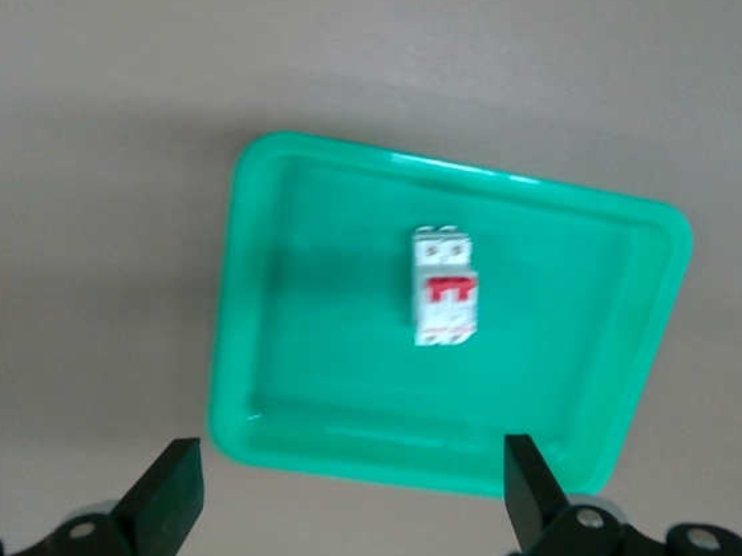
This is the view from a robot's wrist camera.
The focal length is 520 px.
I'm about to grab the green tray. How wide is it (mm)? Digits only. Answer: 338
